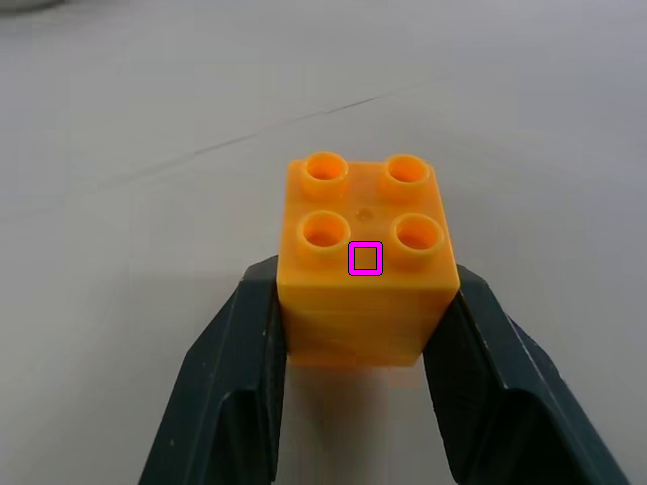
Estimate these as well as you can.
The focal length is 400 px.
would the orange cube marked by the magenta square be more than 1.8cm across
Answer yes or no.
Yes

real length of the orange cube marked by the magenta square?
4.6cm

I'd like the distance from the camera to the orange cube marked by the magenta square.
7.2cm

